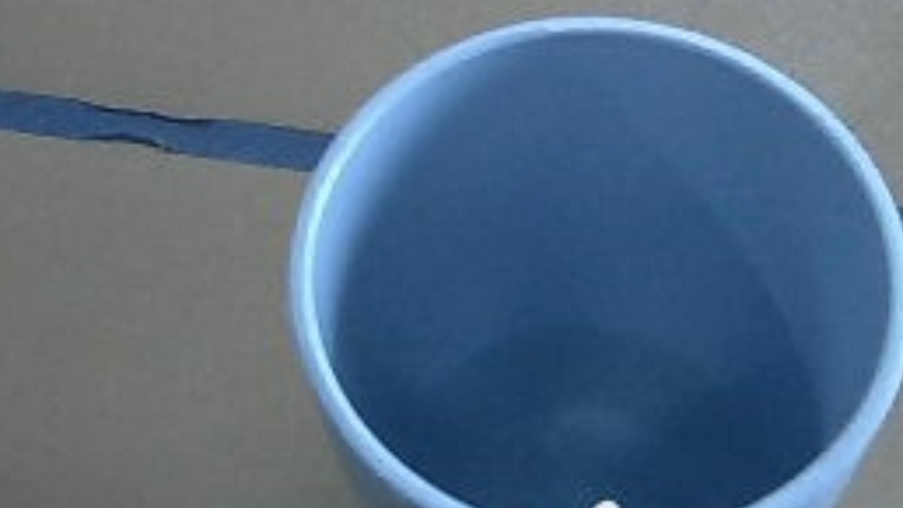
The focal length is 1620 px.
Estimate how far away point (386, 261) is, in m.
0.25
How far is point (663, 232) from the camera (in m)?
0.26
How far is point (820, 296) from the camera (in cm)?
23.5
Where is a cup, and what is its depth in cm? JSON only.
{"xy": [607, 271], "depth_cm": 27.0}
